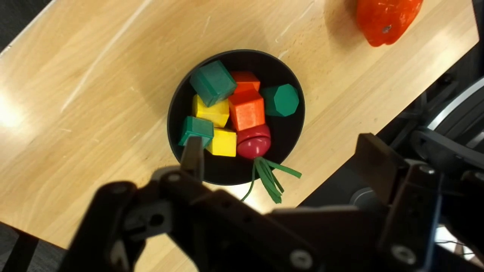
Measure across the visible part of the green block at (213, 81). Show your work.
True size: about 4.3 cm
Opposite edges: (197, 93), (228, 72)
Size in the image = sqrt((228 - 197)^2 + (93 - 72)^2) = 37 px
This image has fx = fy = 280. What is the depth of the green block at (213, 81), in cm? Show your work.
Depth = focal length * true size / size in the image = 280 * 4.3 / 37 = 32.5 cm
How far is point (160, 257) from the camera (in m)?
0.447
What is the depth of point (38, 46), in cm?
30.4
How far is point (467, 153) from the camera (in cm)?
112.3
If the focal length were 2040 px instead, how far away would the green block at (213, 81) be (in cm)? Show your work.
Depth = focal length * true size / size in the image = 2040 * 4.3 / 37 = 237.1 cm
